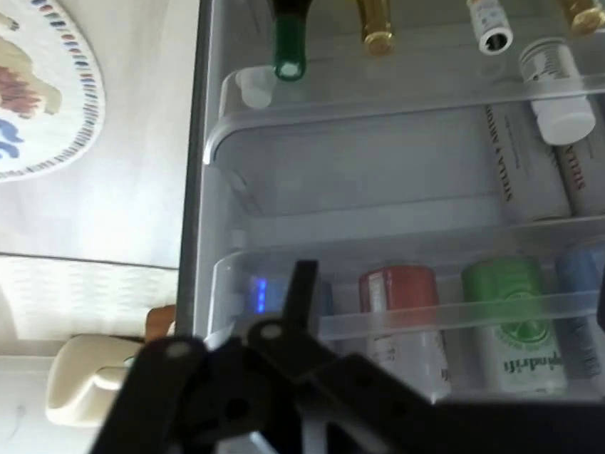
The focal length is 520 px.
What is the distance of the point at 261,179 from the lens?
529 mm

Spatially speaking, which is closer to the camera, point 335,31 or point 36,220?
point 335,31

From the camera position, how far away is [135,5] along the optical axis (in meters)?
1.58

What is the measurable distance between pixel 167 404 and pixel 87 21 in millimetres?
1786

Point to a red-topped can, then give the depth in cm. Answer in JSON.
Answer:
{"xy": [402, 293], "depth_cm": 40.9}

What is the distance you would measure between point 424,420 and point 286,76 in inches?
16.16

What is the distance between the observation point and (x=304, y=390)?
9.5 cm

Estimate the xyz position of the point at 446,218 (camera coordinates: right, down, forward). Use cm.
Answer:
(14.5, -0.9, 51.2)

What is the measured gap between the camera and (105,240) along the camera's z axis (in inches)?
123.01

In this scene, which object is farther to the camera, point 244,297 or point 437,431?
point 244,297

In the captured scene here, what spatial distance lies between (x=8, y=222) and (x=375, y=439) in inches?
125.60

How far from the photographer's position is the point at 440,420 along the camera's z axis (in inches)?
3.12

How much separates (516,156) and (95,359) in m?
4.89

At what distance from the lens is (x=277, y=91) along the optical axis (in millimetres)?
479

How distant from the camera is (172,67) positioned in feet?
5.99

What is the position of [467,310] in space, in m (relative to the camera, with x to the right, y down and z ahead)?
(0.123, 0.062, 0.380)

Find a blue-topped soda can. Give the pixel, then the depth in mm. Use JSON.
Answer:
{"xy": [585, 270], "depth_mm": 410}

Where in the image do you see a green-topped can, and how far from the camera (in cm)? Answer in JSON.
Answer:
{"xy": [506, 281], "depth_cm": 41.2}

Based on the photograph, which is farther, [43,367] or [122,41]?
[43,367]

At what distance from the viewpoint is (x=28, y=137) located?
7.170 ft
